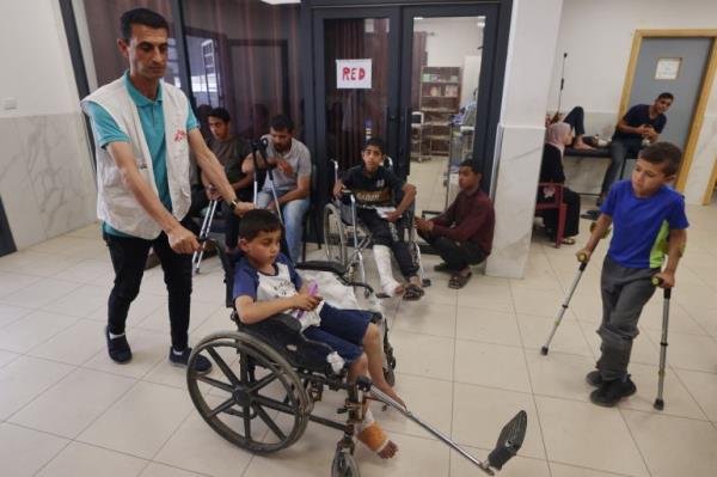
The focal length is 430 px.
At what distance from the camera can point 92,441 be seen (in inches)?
67.7

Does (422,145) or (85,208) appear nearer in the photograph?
(85,208)

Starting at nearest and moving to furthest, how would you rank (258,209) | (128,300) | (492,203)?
(258,209) < (128,300) < (492,203)

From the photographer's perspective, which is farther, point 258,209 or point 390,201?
point 390,201

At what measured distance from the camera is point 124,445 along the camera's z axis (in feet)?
5.59

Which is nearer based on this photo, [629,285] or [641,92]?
[629,285]

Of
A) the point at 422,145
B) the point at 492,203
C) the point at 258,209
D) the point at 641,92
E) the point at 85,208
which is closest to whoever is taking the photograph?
the point at 258,209

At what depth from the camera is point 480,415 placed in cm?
185

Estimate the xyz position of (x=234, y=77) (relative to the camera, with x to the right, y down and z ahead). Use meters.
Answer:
(-1.09, -1.42, 3.79)

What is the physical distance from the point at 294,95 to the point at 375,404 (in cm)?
270

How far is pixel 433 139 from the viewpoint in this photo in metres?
7.69

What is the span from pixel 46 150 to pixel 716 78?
6.80 m

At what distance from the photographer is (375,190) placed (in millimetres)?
3027

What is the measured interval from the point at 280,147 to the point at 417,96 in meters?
5.23

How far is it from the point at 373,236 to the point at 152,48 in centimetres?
171

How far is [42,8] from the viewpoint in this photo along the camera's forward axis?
3.61 meters

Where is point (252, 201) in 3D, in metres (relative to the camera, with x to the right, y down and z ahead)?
(-0.82, -0.29, 3.35)

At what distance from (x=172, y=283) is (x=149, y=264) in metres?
1.42

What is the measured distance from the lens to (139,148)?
5.43 feet

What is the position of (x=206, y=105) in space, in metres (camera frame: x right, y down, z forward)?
(-1.36, -1.19, 3.86)

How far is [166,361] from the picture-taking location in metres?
2.20

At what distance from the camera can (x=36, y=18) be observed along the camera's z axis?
3566 mm

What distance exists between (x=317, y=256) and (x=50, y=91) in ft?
9.00
